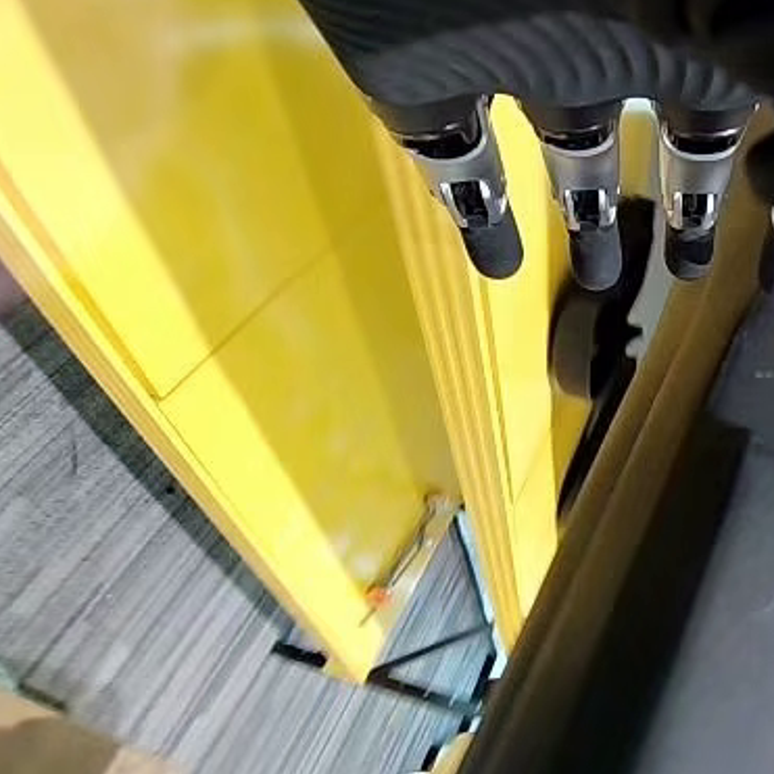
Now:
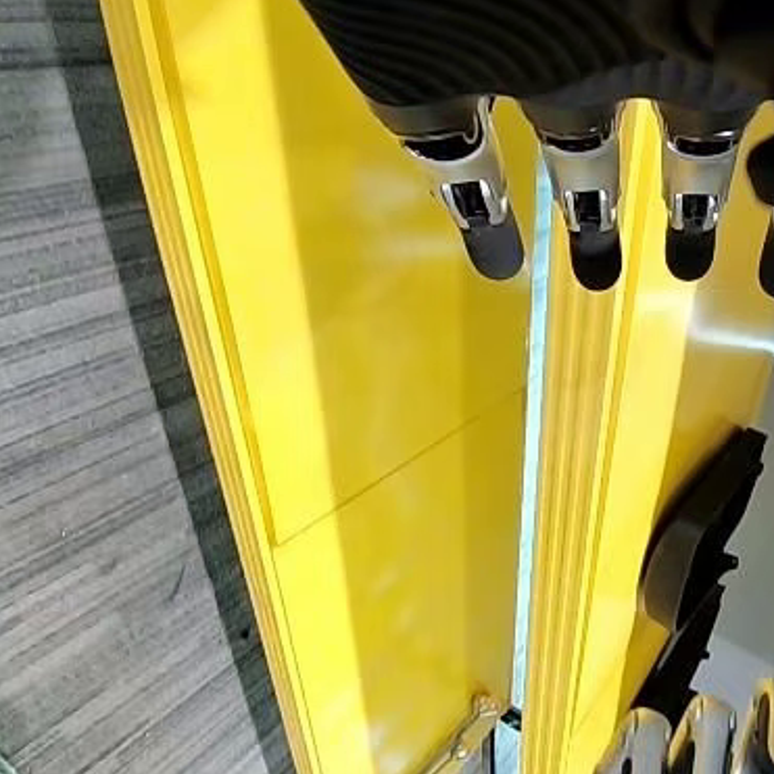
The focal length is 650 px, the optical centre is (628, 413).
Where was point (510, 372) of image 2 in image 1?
[366, 163]
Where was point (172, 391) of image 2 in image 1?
out of view
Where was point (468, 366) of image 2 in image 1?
[313, 164]
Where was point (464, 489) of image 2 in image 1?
[353, 304]
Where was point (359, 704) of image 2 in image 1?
[312, 526]
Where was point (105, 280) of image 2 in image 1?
out of view
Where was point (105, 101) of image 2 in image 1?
out of view
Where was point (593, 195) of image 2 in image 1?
on the gripper
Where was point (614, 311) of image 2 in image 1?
hidden
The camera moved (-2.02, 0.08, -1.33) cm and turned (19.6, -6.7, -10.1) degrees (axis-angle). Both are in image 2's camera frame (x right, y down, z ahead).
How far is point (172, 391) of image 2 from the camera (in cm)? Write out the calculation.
Match in image 1: out of view, so can't triangulate
Estimated depth ≈ 61.9 cm
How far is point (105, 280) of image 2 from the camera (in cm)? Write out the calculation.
Match in image 1: out of view, so can't triangulate
Estimated depth ≈ 54.0 cm
